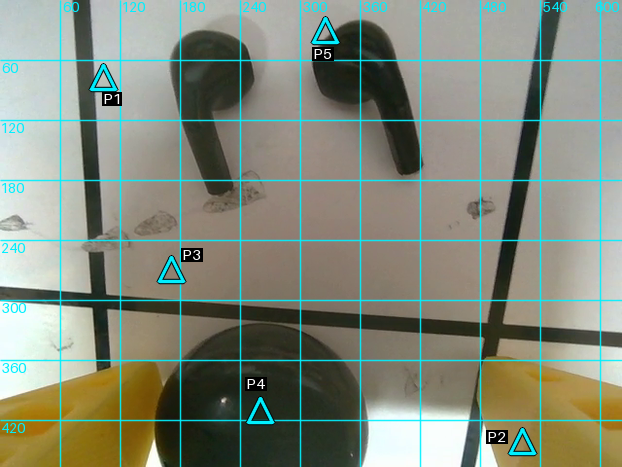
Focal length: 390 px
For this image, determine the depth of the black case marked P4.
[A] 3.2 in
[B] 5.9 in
A

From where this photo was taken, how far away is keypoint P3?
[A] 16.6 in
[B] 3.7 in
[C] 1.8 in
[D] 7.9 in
B

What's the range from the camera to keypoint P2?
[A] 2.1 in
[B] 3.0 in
B

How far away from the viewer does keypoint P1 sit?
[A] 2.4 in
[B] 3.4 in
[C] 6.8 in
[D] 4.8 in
B

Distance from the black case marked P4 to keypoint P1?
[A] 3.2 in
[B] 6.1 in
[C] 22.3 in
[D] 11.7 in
A

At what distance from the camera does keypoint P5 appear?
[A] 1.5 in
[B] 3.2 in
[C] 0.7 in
B

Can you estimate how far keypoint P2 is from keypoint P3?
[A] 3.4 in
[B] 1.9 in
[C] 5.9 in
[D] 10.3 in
A

